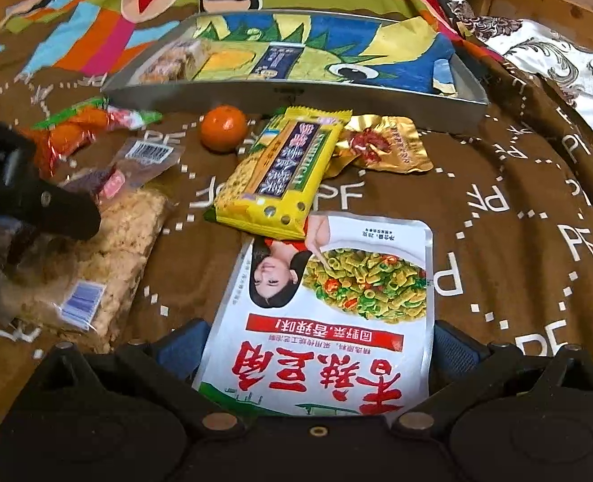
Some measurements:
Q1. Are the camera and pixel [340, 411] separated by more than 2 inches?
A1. Yes.

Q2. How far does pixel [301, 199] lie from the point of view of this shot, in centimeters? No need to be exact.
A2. 18 centimeters.

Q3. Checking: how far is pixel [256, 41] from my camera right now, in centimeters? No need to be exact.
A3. 40 centimeters.

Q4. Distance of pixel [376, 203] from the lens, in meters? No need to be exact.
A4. 0.19 meters.

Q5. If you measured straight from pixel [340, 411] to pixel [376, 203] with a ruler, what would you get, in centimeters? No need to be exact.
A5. 12 centimeters.

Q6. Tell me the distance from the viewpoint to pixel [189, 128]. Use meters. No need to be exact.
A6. 0.25 meters.

